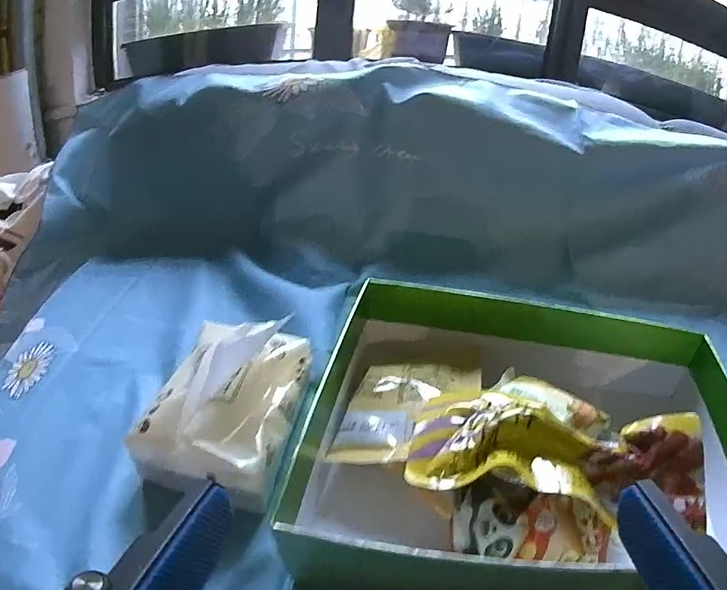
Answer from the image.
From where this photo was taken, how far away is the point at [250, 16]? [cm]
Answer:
about 103.1 centimetres
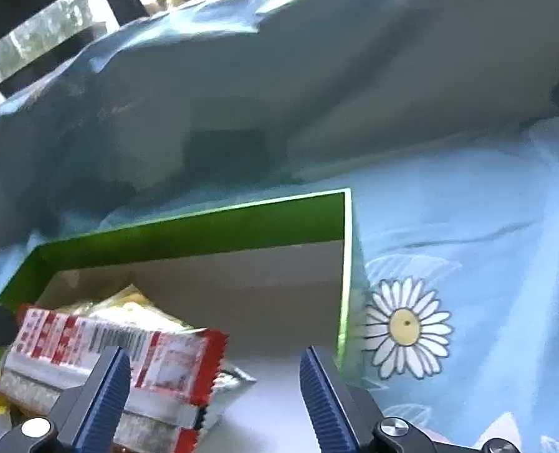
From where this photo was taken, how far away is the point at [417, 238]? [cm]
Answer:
about 26.0 centimetres
